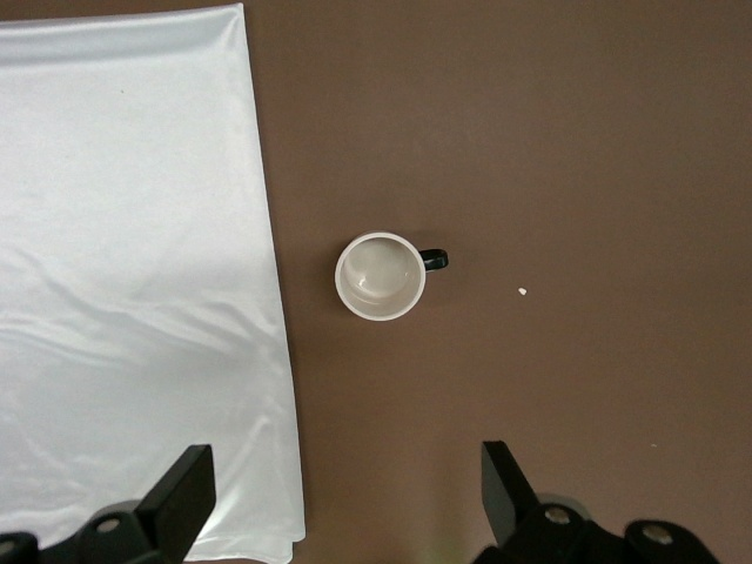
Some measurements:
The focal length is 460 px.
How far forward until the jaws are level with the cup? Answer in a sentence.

Projected onto the approach axis, the distance from the fingertips to the cup comes to 400 millimeters.

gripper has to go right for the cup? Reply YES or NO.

YES

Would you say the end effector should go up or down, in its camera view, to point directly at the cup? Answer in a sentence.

Aiming the end effector at the cup requires, in the camera image, a move up.

